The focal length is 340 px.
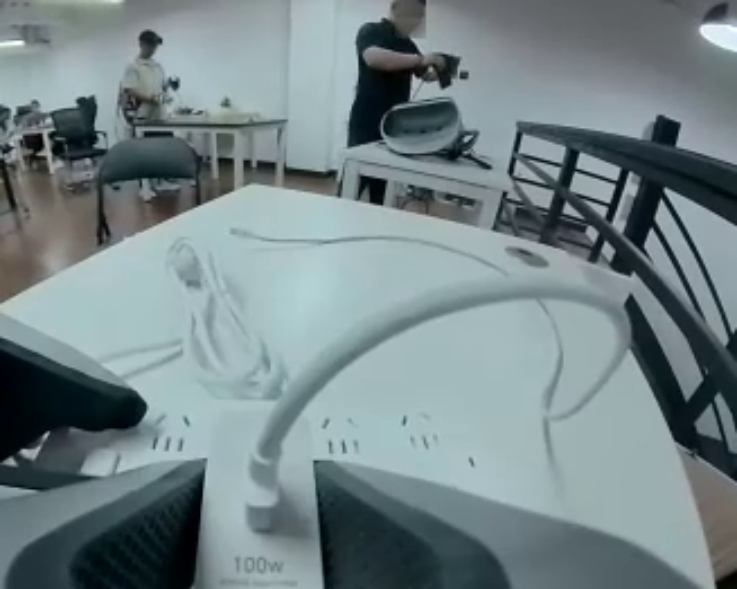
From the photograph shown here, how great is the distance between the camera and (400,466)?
6.21 inches

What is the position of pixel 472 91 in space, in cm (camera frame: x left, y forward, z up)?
(-107.8, 308.9, 190.8)

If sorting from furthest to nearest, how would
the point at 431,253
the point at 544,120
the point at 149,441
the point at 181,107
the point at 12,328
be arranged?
the point at 181,107
the point at 544,120
the point at 431,253
the point at 149,441
the point at 12,328

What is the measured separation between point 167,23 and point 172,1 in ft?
0.972

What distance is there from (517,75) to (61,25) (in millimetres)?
6315

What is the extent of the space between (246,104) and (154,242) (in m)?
4.034

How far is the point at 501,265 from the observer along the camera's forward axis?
47.0 cm

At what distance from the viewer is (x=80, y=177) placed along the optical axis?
321.9 centimetres

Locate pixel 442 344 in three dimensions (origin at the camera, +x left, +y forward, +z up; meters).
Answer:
(-0.064, 0.295, -0.041)

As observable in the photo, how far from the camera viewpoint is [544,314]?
0.371 meters

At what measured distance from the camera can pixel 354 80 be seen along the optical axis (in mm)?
3240

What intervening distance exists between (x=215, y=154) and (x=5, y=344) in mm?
4148

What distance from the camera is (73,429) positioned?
0.117m

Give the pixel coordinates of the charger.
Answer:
(253, 583)

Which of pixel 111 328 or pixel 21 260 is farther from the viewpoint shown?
pixel 21 260

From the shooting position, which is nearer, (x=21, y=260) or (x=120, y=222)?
(x=21, y=260)

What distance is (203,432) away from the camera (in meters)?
0.143

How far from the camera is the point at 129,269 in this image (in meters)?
0.300
